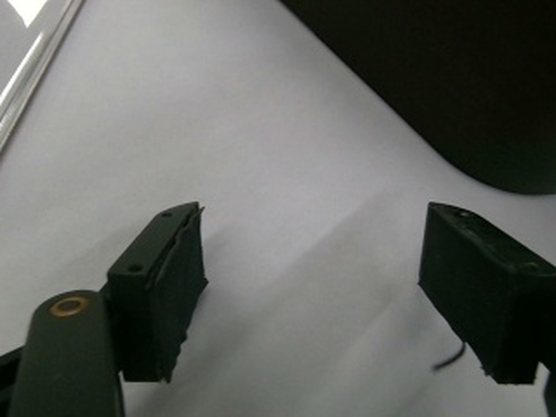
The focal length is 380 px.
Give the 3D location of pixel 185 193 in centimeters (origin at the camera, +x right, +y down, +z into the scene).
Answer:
(-3.0, -0.5, 12.0)

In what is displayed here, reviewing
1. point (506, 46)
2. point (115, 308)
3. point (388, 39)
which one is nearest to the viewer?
point (115, 308)

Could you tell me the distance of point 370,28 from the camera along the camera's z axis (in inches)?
5.00

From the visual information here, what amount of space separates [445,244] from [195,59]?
0.111 metres

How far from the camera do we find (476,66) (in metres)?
0.104

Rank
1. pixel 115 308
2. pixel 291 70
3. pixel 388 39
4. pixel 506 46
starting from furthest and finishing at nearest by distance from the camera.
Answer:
pixel 291 70 > pixel 388 39 > pixel 506 46 > pixel 115 308

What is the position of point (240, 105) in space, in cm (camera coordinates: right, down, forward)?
(-1.3, -3.7, 13.6)

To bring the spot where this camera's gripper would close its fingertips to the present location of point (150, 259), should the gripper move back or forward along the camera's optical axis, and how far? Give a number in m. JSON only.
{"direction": "back", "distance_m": 0.047}

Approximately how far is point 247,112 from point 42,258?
8.0 cm

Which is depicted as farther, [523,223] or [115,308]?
[523,223]

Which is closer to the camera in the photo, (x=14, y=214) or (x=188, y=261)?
(x=188, y=261)

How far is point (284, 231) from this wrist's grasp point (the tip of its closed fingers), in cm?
1.0

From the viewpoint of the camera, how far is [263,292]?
11.0cm

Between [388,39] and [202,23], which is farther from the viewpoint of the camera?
[202,23]

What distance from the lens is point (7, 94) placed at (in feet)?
0.423

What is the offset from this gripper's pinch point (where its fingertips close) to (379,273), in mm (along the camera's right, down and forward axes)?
(21, 13, 2)

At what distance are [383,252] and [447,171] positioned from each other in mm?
41

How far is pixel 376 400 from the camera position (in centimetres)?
10.2

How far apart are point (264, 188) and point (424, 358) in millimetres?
70

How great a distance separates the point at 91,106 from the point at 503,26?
0.127 meters

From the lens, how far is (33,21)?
14.2cm

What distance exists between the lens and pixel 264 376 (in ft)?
0.334

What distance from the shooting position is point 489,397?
105 millimetres

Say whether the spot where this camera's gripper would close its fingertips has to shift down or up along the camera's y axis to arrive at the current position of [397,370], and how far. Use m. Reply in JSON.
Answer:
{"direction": "down", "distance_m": 0.038}

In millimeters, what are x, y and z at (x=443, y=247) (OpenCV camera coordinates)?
(37, 9, 83)

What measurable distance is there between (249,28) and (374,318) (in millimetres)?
119

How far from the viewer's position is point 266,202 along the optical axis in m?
0.122
